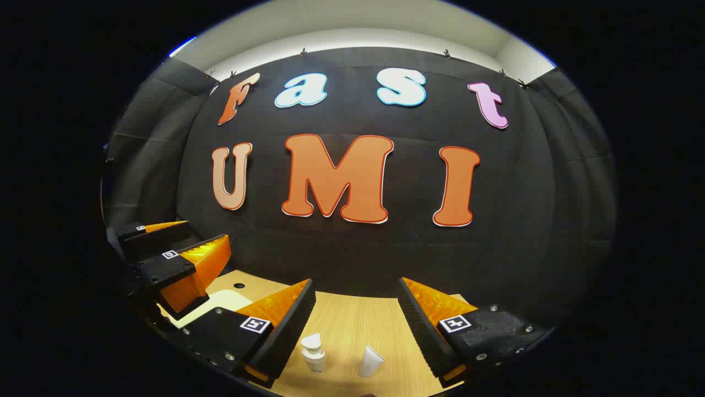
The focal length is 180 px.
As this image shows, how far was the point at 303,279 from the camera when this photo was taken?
64.7 cm

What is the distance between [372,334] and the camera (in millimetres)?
432

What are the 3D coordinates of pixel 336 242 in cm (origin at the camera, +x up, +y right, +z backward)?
(-9.5, -3.8, -56.6)

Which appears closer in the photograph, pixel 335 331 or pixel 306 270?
pixel 335 331

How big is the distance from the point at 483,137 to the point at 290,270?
87.8 cm

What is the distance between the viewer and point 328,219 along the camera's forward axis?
0.547m

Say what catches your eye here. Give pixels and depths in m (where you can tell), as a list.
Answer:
- bench (352, 320): 0.512 m
- pump bottle (314, 353)

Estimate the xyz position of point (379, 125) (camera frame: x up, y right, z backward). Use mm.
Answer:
(301, 91, -472)

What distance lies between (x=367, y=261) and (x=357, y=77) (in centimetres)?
72.2

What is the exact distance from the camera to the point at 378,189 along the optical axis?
0.499m

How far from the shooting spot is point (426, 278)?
0.560 m

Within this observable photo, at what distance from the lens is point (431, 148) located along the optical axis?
0.462 meters

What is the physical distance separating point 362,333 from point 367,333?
0.017m

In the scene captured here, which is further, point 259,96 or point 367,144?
point 259,96

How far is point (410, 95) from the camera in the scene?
1.439ft

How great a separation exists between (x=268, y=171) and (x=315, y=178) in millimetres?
182

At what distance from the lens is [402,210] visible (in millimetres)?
508
